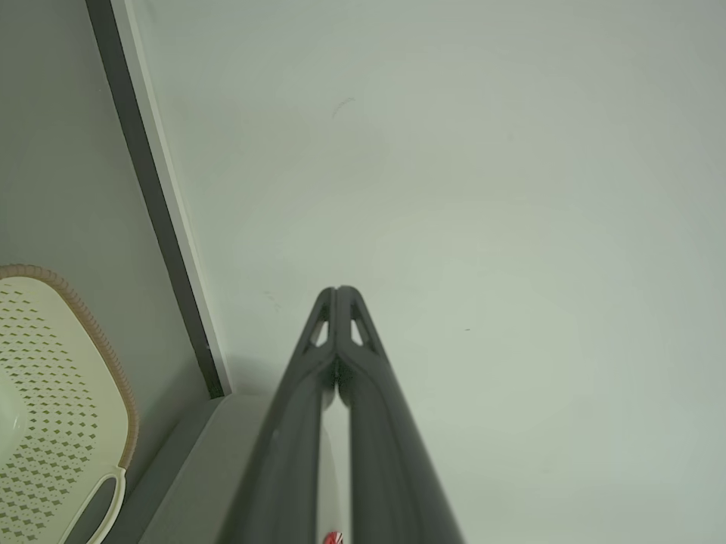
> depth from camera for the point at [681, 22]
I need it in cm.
The point at [681, 22] is at a depth of 37.2 cm.
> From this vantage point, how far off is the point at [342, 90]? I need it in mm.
Seen from the camera, the point at [342, 90] lies at a depth of 463 mm.
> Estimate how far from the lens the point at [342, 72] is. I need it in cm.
Seen from the camera, the point at [342, 72] lies at a depth of 45.5 cm.
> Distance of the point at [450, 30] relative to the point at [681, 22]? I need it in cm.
A string stretched from the point at [681, 22] to the point at [450, 30] would measure 22.8 cm.
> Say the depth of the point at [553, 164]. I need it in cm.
The point at [553, 164] is at a depth of 46.3 cm.
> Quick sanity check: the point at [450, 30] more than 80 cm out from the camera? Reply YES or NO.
NO
